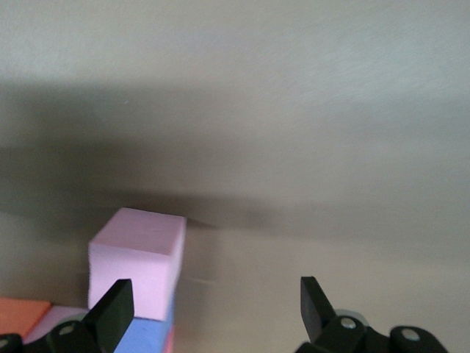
- pre-approach end effector alignment for the pink block at <139, 244> (mm; use signs: + is right and down): -61, -4
- axial distance tip to the pink block at <139, 244> (mm): 49
